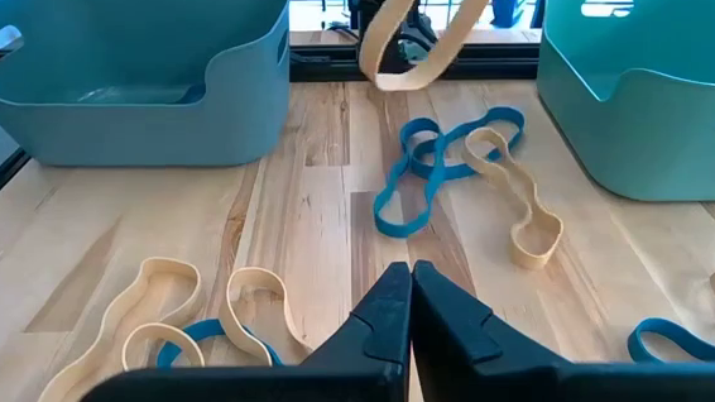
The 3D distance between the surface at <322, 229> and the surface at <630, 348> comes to 22.9 centimetres.
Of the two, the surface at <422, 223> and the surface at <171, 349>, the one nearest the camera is the surface at <171, 349>.
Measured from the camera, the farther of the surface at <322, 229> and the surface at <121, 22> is the surface at <121, 22>.
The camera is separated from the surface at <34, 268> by 30.9 centimetres.
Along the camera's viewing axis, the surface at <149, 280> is 29.7 centimetres out.
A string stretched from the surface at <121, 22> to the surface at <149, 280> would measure 32.3 centimetres.
